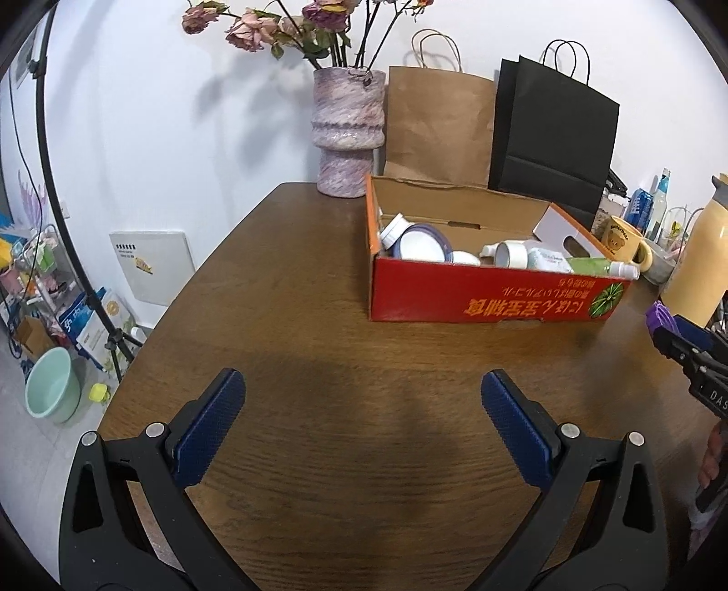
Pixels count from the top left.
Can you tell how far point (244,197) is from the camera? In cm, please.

I'd say 61.8 centimeters.

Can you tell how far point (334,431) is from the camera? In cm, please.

I'd say 17.1 centimeters.

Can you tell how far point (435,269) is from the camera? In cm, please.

I'd say 21.3 centimeters.

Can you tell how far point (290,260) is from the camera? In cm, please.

I'd say 32.7 centimeters.

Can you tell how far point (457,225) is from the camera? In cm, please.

I'd say 42.9 centimeters.

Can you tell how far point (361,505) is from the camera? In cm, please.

I'd say 13.0 centimeters.

